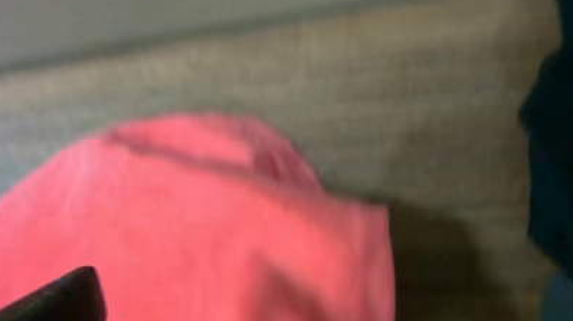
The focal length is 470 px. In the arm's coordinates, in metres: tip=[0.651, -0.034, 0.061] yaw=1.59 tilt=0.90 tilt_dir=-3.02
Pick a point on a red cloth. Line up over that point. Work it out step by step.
Red cloth: pixel (182, 202)
Going straight down, the gripper lands at: (354, 313)
Gap right in the image ≈ -0.064 m
Gap up in the image ≈ 0.039 m
Image right, in the arm's axes = (cos(yaw), sin(yaw)) = (cos(1.59), sin(1.59)) = (-0.019, 1.000)
Image up, in the arm's axes = (-sin(yaw), cos(yaw)) = (-1.000, -0.019)
Move = gap right × image right + gap up × image up = -0.064 × (-0.019, 1.000) + 0.039 × (-1.000, -0.019) = (-0.038, -0.065) m
Target = tip + move = (0.651, -0.034) + (-0.038, -0.065) = (0.613, -0.099) m
Distance to move = √((-0.038)² + (-0.065)²) = 0.075 m
Lined up before the move (within 0.02 m)? 0.075 ≥ 0.02, so no
